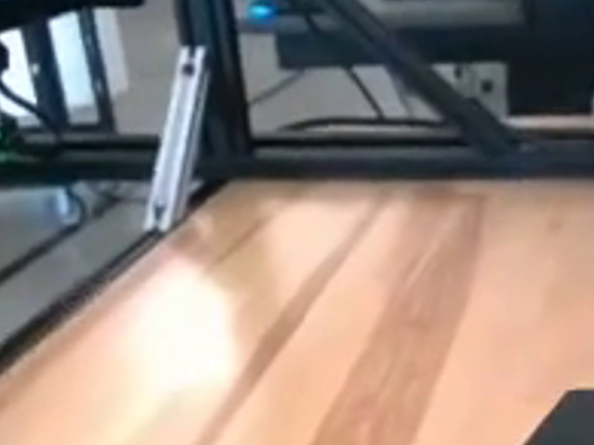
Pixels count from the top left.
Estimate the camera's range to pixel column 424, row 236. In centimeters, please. 68.8 cm
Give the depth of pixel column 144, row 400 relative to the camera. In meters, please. 0.529 m
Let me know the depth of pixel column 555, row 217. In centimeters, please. 68.4 cm
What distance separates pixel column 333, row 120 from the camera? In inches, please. 35.8 in
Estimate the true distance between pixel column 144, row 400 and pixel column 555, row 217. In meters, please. 0.316 m
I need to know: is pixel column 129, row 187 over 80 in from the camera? no
